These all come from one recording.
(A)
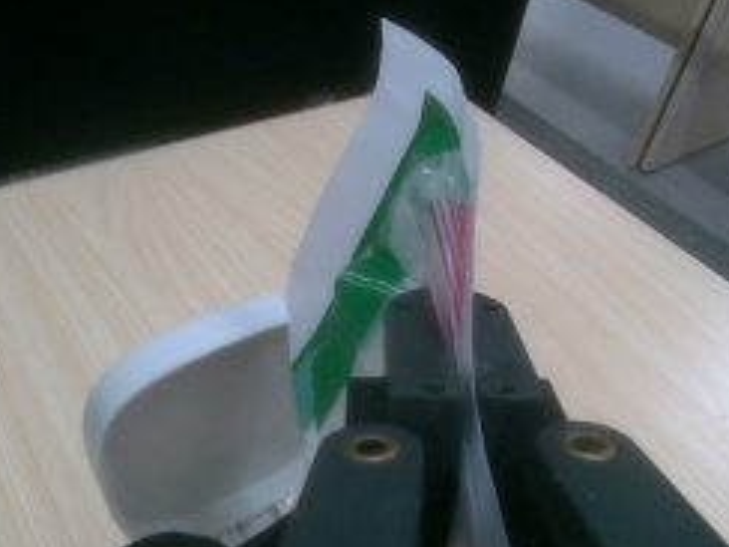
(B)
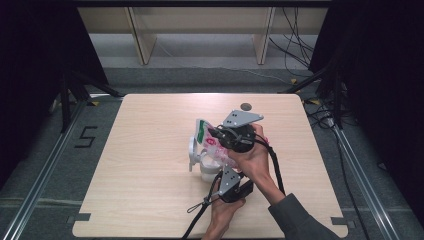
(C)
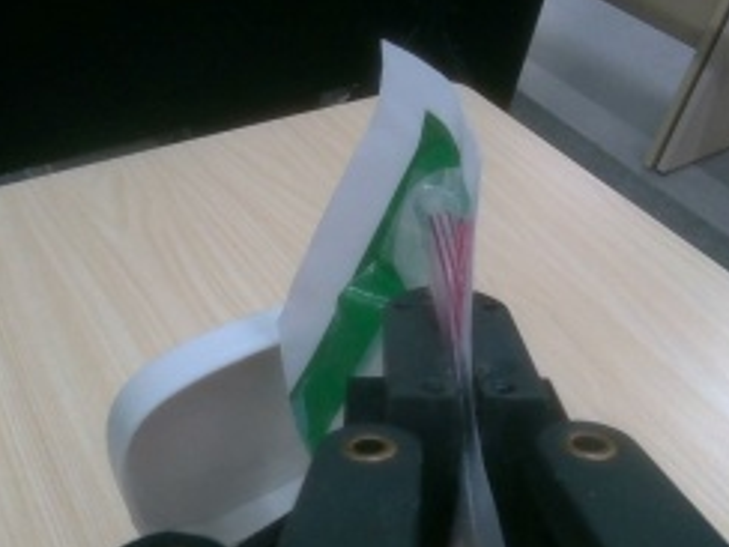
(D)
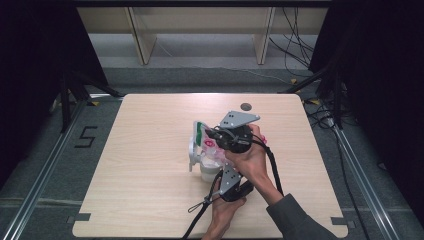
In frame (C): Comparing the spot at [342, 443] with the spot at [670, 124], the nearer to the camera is the spot at [342, 443].
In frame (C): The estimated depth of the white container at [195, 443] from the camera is 0.152 m.
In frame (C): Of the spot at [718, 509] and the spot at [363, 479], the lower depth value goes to the spot at [363, 479].
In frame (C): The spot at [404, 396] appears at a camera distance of 0.080 m.
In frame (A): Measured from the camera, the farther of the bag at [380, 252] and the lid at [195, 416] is the lid.
